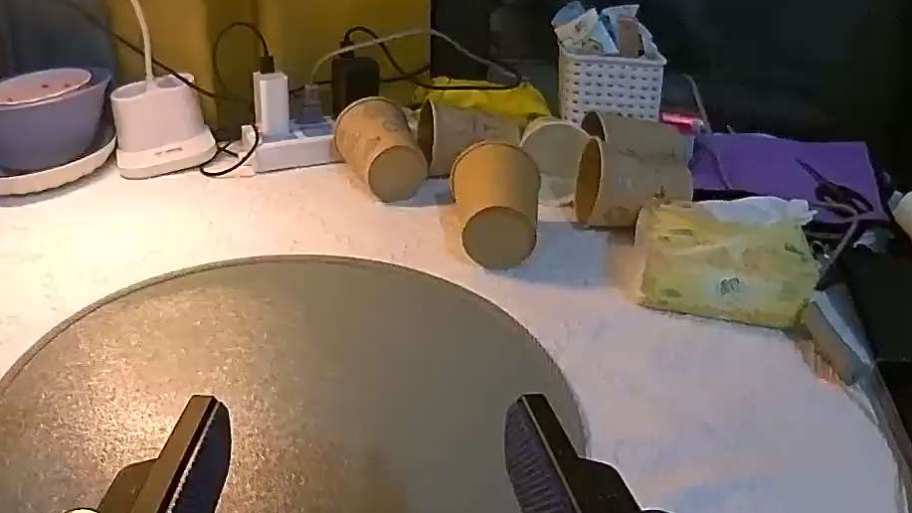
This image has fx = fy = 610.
Input: Find the true width of the brown paper cup @ (493, 181). Round it. Say it as you would aloud.
Output: Five centimetres.
Input: Can you tell how far the white basket is from the camera? Round it. Say it as you would aloud.
Output: Fifty-two centimetres.
Input: distance camera the desk lamp
Round it. Say it as you would aloud.
Output: Fifty-nine centimetres.
